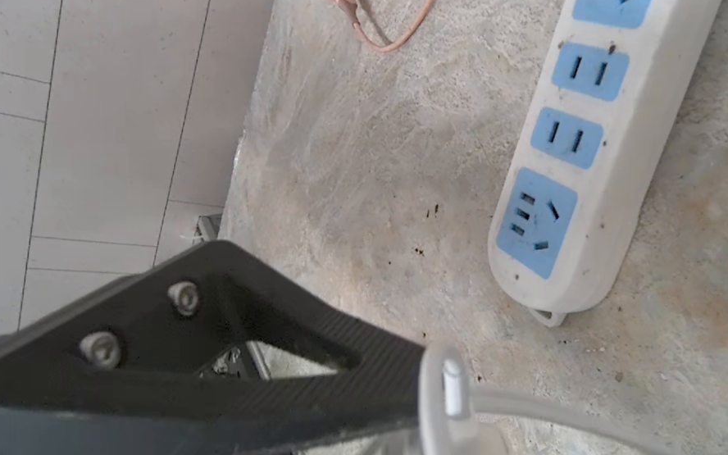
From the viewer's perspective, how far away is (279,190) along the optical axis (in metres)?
0.524

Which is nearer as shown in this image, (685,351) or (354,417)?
(354,417)

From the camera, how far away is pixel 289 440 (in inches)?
3.82

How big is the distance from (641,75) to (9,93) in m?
0.611

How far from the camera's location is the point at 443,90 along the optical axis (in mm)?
322

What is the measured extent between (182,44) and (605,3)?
534 mm

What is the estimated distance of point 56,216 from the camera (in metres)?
0.674

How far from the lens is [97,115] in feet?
2.107

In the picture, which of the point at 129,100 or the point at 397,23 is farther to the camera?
the point at 129,100

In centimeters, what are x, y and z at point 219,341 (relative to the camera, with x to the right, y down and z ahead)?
(-3.2, 2.5, 13.9)

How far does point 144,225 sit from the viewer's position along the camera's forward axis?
71.4cm

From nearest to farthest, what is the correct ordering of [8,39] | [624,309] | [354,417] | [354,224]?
[354,417], [624,309], [354,224], [8,39]

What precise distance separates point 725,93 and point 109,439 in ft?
0.656

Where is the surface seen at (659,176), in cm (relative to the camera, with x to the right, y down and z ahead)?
(11.4, -1.8, 19.6)

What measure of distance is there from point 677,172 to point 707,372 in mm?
68

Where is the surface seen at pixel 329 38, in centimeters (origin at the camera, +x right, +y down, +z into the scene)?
(-2.4, -14.2, 46.3)

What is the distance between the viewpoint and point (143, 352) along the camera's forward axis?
0.416 ft

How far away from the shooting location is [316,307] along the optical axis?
12.8cm

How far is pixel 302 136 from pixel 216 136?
235 mm

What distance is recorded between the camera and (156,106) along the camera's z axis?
0.659m

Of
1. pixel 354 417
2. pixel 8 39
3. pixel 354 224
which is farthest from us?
pixel 8 39

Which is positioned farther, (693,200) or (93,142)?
(93,142)

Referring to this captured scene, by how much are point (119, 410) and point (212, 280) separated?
43mm
